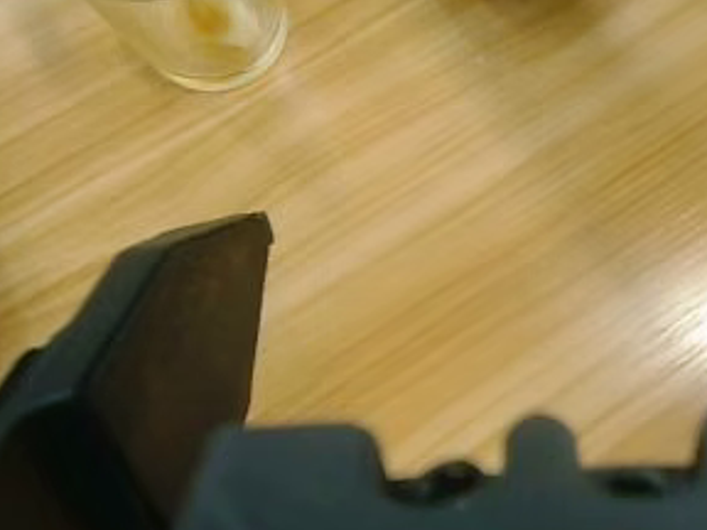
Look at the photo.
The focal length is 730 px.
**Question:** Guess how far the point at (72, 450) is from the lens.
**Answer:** It's roughly 0.08m from the lens.

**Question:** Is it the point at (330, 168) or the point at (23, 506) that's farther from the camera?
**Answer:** My answer is the point at (330, 168).

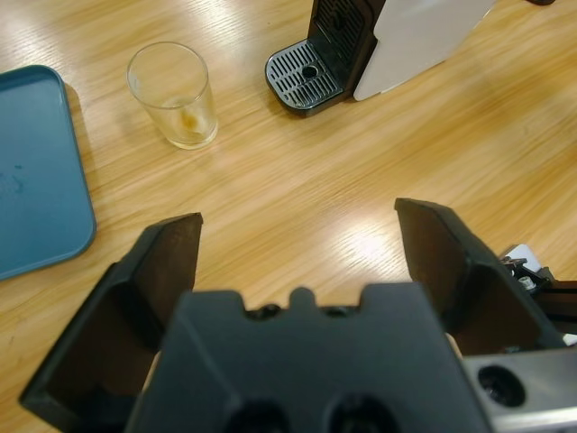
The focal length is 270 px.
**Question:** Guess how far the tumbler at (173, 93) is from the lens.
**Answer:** It's roughly 0.32m from the lens.

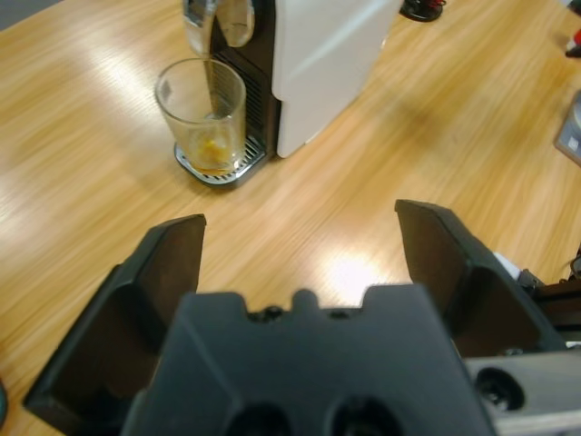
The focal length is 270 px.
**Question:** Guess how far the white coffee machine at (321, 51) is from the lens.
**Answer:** It's roughly 0.23m from the lens.

